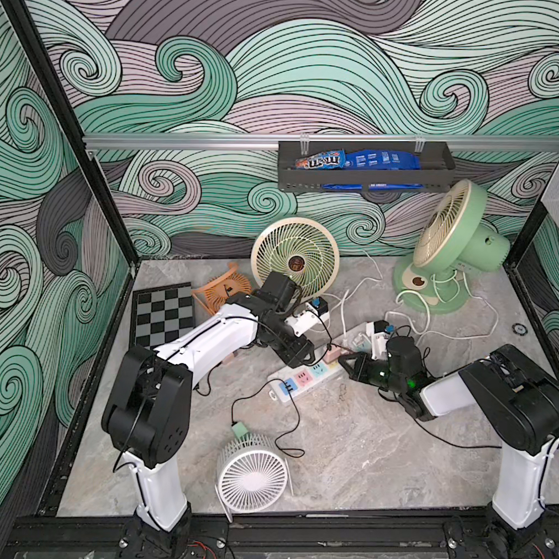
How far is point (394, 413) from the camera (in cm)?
91.2
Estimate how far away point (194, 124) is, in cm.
95.3
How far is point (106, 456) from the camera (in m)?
0.85
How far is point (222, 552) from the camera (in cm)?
73.8
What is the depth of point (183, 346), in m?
0.54
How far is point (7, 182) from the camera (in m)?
0.76
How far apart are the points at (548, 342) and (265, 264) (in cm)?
79.8
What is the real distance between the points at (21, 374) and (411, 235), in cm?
103.1
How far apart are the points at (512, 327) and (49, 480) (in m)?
1.17
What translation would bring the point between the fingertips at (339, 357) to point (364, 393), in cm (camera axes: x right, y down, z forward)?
5.5, 8.0, -2.4
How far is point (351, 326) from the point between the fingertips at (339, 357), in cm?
10.5
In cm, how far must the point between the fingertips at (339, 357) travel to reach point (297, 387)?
12.6
